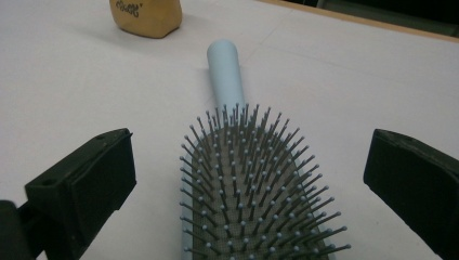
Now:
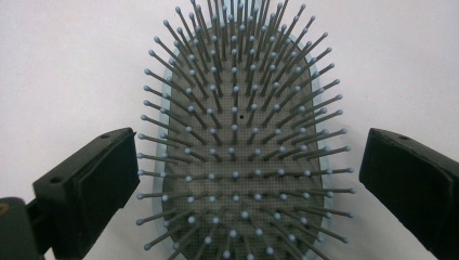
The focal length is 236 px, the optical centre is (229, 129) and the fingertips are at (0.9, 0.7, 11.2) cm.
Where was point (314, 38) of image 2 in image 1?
[292, 130]
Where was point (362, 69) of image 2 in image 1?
[328, 153]
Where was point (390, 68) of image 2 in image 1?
[347, 152]
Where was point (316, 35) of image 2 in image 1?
[293, 129]
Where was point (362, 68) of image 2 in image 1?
[328, 152]
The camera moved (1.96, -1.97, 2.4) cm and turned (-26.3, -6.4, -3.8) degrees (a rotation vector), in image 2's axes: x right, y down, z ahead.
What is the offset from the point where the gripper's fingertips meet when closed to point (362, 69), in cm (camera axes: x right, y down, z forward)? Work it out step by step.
Match in image 1: (328, 153)
Lens distortion: small
Corrected for the turn = (328, 153) rotated by (26.3, 6.4, 3.8) degrees = (370, 47)
Parallax in y = 47 - 69 = -22 px
Pixels from centre = 47 - 129 = -82 px
Depth = (focal length * move down - pixels from centre * move ahead) / parallax = (236 * (-1.97) - (-82) * 2.4) / (-22) = (-464.92 - (-196.8)) / (-22) = -268.12 / (-22) = 12.2 cm
Right of the camera = (x - centre x) * depth / focal length = (362 - 229) * 12.2 / 236 = 6.9 cm
Down from the camera = (y - centre y) * depth / focal length = (69 - 129) * 12.2 / 236 = -3.1 cm
Offset = (right, down, depth) - fingertips = (6.9, -3.1, 12.2) - (0.9, 0.7, 11.2) = (6.0, -3.8, 1.0) cm
Between the fingers? no
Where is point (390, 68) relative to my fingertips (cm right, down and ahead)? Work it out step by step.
Match in image 1: (347, 152)
Lens distortion: small
Corrected for the turn = (347, 152) rotated by (26.3, 6.4, 3.8) degrees = (392, 48)
Parallax in y = 48 - 68 = -20 px
Pixels from centre = 48 - 129 = -81 px
Depth = (focal length * move down - pixels from centre * move ahead) / parallax = (236 * (-1.97) - (-81) * 2.4) / (-20) = (-464.92 - (-194.4)) / (-20) = -270.52 / (-20) = 13.5 cm
Right of the camera = (x - centre x) * depth / focal length = (390 - 229) * 13.5 / 236 = 9.2 cm
Down from the camera = (y - centre y) * depth / focal length = (68 - 129) * 13.5 / 236 = -3.5 cm
Offset = (right, down, depth) - fingertips = (9.2, -3.5, 13.5) - (0.9, 0.7, 11.2) = (8.3, -4.2, 2.3) cm
Between the fingers? no
